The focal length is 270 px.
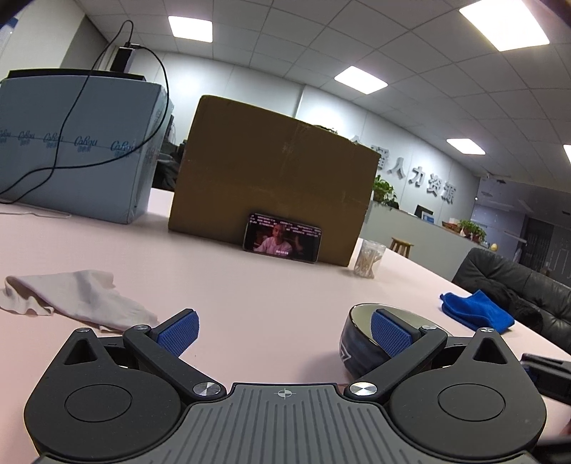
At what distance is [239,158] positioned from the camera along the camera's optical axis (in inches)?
19.66

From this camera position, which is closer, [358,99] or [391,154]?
[358,99]

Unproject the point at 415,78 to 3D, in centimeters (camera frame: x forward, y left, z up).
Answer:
(252.3, -158.5, 208.0)

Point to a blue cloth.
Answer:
(478,314)

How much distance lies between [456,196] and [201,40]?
5.91 metres

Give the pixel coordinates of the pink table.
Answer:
(267, 285)

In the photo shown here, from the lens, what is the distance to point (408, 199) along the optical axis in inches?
191.75

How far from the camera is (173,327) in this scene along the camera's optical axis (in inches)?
4.28

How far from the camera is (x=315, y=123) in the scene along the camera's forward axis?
13.412 feet

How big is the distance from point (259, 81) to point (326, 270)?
419.4 cm

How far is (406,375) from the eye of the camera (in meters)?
0.07

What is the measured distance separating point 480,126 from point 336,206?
3.98 meters

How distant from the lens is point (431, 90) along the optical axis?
2.63 meters

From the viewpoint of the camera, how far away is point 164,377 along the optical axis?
65 mm

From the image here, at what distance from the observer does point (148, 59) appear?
3.08 m

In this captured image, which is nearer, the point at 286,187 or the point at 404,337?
the point at 404,337

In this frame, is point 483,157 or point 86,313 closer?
point 86,313

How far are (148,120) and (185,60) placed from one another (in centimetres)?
422.6

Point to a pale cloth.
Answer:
(71, 296)

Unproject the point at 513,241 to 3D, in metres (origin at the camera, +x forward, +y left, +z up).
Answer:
(4.638, -5.384, 0.137)
